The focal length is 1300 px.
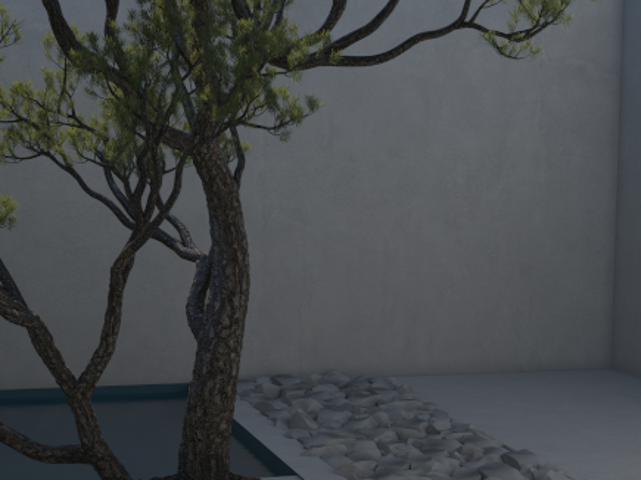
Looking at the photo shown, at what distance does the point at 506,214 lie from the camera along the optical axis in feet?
26.4

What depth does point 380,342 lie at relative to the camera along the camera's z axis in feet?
25.8

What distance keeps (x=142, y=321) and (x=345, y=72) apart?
1850mm

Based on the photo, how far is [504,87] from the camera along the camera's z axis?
7.98 m

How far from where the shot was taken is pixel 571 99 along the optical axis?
26.6 feet

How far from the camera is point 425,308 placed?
312 inches

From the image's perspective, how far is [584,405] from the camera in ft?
22.7

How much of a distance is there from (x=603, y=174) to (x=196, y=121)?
4303 mm

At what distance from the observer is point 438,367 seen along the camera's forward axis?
797cm

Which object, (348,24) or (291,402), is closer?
(291,402)

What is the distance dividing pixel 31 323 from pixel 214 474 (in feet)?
2.63

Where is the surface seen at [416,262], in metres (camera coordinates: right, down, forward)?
(0.58, 0.14, 7.89)

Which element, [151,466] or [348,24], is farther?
[348,24]

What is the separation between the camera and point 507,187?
8027mm

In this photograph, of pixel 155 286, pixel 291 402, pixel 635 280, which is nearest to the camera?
pixel 291 402

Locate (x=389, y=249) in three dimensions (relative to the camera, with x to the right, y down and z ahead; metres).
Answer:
(0.42, 0.06, 7.84)

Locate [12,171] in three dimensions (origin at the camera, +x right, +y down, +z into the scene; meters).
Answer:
(-1.63, -0.37, 7.22)

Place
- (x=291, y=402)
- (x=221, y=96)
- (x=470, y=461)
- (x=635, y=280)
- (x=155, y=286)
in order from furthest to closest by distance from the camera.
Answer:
(x=635, y=280)
(x=155, y=286)
(x=291, y=402)
(x=470, y=461)
(x=221, y=96)

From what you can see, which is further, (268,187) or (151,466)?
(268,187)

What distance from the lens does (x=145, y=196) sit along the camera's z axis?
7.42 m

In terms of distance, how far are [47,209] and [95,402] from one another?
42.4 inches

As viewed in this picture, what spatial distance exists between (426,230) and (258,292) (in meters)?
1.09

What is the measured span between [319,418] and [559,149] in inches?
106
